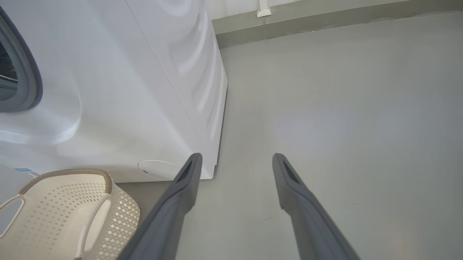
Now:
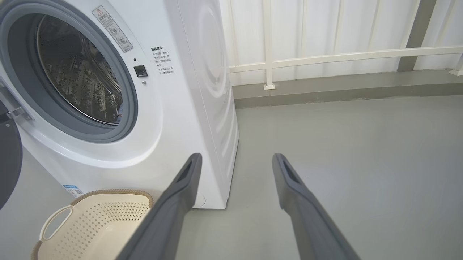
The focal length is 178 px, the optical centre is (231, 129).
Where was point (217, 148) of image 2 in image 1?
[187, 101]
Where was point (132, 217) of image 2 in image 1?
[102, 197]
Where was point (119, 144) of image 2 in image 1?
[40, 113]
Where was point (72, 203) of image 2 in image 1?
[21, 192]
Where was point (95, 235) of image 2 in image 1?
[66, 221]
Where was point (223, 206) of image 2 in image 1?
[210, 176]
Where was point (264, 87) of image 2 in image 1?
[258, 14]
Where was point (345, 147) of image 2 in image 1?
[366, 84]
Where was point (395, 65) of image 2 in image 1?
out of view
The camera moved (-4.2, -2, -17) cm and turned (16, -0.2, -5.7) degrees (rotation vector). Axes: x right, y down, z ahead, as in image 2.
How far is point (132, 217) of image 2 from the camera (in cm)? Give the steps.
Same point in image 1: (102, 197)
Lens distortion: small
Without the rotation = (102, 197) rotated by (-16, 0.2, 5.7) degrees = (73, 246)
Shift in x = 73 - 132 = -59 px
Pixels from centre = 73 - 231 = -158 px
Depth = (focal length * move right - pixels from centre * move ahead) / shift = (178 * (-4.2) - (-158) * (-17)) / (-59) = (-747.6 - 2686) / (-59) = -3433.6 / (-59) = 58.2 cm
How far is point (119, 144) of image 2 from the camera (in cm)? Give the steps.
Same point in image 1: (40, 113)
Lens distortion: too large to triangulate
Depth ≈ 47.5 cm
